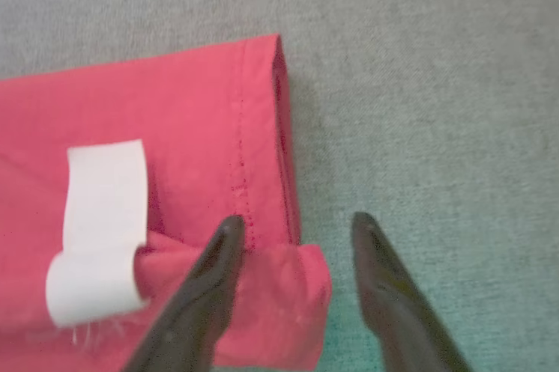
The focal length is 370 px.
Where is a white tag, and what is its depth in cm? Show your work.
Position in the image: (104, 196)
Endpoints: (92, 321), (102, 145)
Size in pixels = sqrt((102 - 92)^2 + (321 - 145)^2) = 176 px
True size: about 5.8 cm
Distance = focal length * true size / size in pixels = 370 * 5.8 / 176 = 12.2 cm
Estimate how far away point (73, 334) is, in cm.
12.0
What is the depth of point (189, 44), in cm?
16.2
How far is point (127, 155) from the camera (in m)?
0.12
